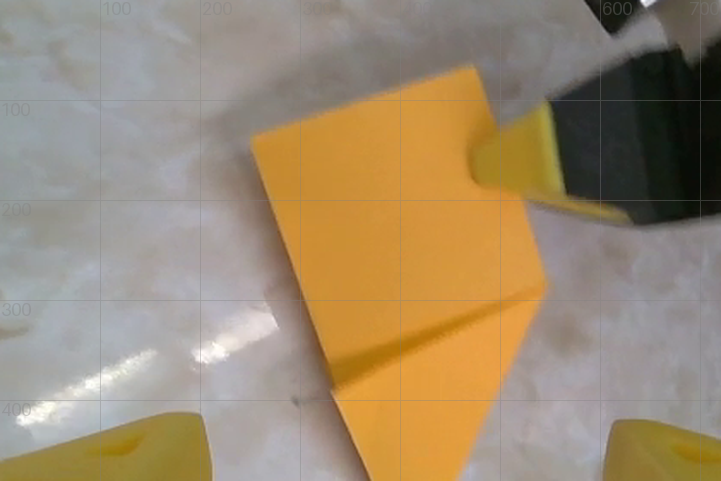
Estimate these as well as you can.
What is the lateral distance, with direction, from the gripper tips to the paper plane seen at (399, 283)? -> Left 0.3 centimetres.
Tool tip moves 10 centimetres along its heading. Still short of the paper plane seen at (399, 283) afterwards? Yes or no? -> Yes.
